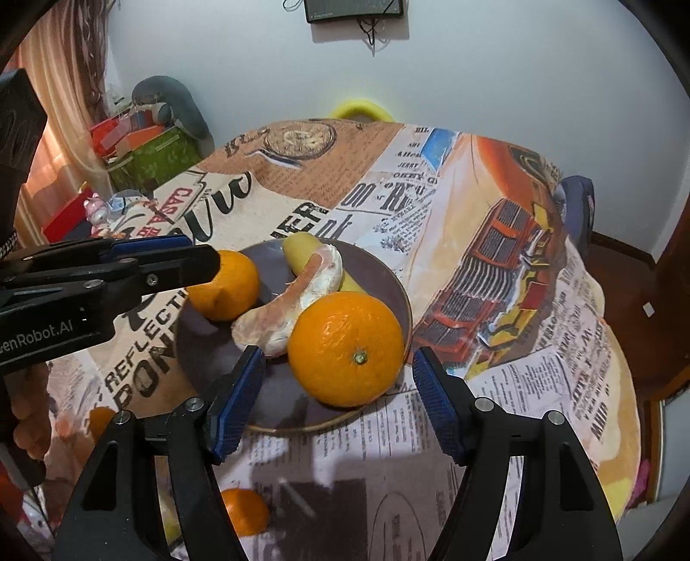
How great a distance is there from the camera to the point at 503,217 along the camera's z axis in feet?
0.868

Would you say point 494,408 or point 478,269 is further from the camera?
point 478,269

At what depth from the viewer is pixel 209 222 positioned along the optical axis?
320 mm

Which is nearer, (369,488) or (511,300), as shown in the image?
(369,488)

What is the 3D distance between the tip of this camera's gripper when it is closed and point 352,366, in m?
0.009

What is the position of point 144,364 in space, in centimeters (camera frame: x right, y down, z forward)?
(-18.3, 7.4, 19.7)

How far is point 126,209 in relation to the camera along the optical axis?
1.709ft

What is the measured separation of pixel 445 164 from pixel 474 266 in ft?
0.633

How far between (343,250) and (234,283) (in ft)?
0.368

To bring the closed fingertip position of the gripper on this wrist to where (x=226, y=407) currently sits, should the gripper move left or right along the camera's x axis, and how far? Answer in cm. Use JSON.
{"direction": "left", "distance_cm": 3.6}

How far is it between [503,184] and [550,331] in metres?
0.217

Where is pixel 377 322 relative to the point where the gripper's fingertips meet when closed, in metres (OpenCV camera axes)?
(0.021, -0.017, 0.012)

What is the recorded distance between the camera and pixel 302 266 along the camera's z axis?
0.224 m

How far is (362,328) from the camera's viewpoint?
0.138 metres

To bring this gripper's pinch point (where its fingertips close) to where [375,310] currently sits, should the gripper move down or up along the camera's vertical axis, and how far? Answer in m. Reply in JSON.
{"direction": "up", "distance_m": 0.023}

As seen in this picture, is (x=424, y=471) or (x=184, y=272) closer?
(x=184, y=272)

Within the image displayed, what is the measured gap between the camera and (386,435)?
0.153 metres

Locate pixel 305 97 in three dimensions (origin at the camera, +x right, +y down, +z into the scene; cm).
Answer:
(-14.9, -88.8, 102.6)

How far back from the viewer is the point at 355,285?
20.5cm

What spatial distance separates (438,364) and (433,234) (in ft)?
0.649

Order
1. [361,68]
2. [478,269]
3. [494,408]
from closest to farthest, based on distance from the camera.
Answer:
1. [494,408]
2. [478,269]
3. [361,68]

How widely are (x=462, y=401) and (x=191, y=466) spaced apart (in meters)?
0.084

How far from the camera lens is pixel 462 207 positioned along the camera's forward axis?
28.2 centimetres

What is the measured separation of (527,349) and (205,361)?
0.259m

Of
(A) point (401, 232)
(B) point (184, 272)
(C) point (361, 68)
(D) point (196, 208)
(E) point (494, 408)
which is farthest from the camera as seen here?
(C) point (361, 68)

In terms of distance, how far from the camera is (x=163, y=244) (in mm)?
130

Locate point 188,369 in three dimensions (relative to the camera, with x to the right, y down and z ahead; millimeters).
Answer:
(-111, 62, 170)
